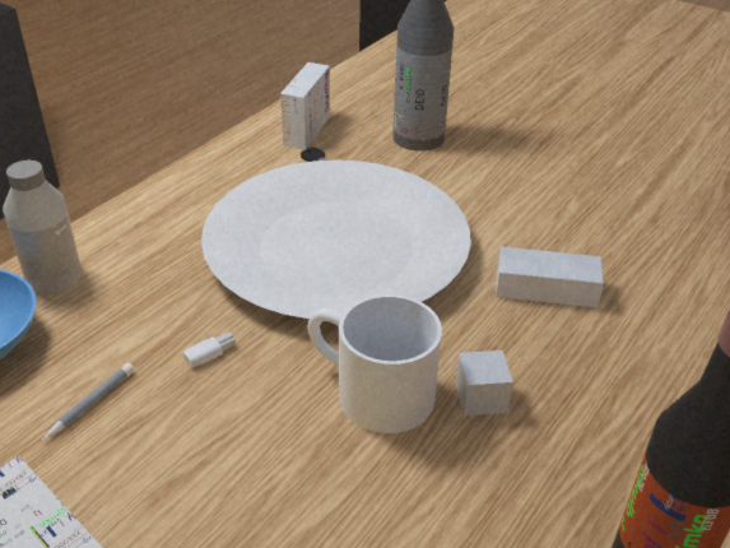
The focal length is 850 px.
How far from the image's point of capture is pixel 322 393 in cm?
70.7

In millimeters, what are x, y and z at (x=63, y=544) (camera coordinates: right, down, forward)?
(-200, 179, 557)

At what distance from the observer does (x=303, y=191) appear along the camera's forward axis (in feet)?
3.029

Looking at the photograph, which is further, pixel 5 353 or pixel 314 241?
pixel 314 241

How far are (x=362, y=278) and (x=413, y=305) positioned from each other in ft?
0.469

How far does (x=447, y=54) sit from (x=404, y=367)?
1.476 feet

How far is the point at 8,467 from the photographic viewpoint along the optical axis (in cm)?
60.5

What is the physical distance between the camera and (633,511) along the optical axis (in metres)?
0.534

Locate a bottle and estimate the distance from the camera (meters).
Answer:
(423,69), 0.947 meters

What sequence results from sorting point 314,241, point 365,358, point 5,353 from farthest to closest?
point 314,241, point 5,353, point 365,358

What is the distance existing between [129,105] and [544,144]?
2.041m

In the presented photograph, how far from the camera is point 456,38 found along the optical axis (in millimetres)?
1262

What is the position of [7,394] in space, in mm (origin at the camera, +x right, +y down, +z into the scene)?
(-297, 100, 699)

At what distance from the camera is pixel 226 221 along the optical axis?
866 mm

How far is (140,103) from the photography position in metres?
2.780

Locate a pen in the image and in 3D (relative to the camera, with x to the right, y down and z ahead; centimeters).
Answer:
[91, 399], at (-22.2, 10.2, 68.5)

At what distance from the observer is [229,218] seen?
2.857ft

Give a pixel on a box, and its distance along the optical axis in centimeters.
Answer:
(306, 105), 98.0 centimeters

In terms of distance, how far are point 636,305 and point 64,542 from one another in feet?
1.755
